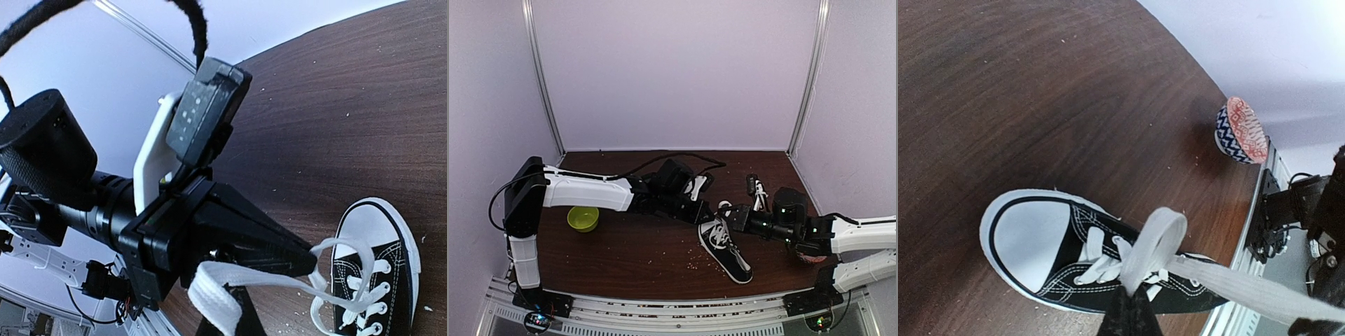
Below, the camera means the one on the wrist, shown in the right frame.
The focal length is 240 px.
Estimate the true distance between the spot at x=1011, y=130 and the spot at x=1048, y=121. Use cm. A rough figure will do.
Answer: Approx. 4 cm
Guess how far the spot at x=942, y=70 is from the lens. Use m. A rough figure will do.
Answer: Approx. 0.17 m
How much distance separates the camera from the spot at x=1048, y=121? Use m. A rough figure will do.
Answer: Approx. 0.23 m
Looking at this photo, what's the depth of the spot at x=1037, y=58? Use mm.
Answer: Approx. 238 mm
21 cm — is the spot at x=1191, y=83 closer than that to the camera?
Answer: No
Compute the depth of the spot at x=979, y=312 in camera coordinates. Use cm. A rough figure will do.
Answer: Approx. 14 cm
